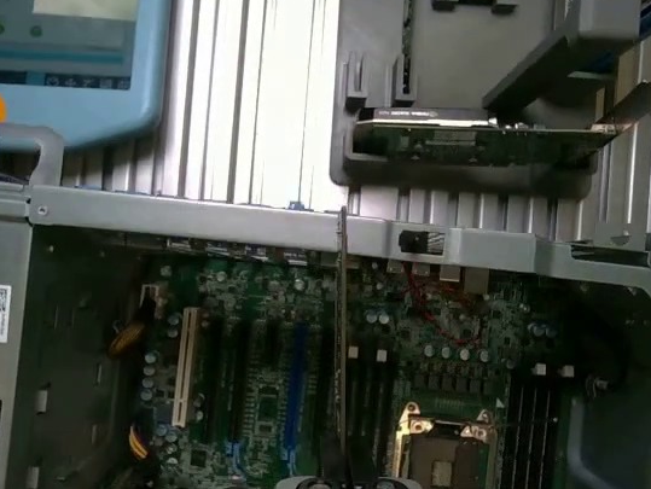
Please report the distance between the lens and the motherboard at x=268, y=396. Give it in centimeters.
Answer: 35.1 centimeters.
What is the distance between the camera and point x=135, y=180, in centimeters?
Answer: 37.6 centimeters.
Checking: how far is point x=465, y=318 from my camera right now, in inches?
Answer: 14.2 inches.
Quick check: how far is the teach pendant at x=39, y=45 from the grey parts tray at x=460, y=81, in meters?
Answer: 0.321 meters.
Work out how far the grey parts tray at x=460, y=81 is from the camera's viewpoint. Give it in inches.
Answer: 15.2 inches.
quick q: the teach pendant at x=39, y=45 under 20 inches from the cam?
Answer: Yes.
